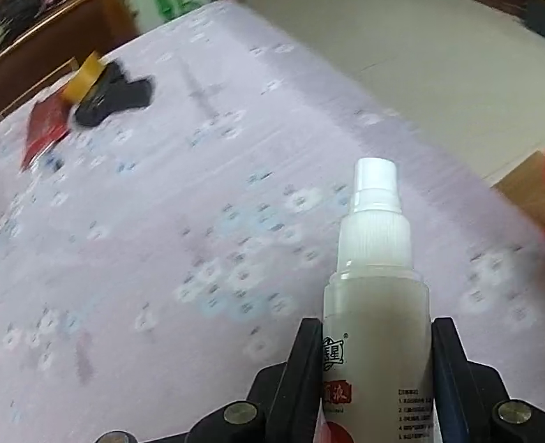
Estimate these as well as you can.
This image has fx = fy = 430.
Question: Locate the white spray bottle and estimate the distance from the camera (mm).
Answer: 376,313, 100 mm

Question: From the camera's point of view, is the spot at pixel 308,6 or the spot at pixel 207,281 farther away? Use a full sentence.
Answer: Depth comparison of the spot at pixel 207,281 and the spot at pixel 308,6: the farther is the spot at pixel 308,6.

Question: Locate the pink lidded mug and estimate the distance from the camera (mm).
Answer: I can't tell, because I don't see any pink lidded mug.

Question: Locate the pale purple flowered cloth with one point.
Answer: 100,286

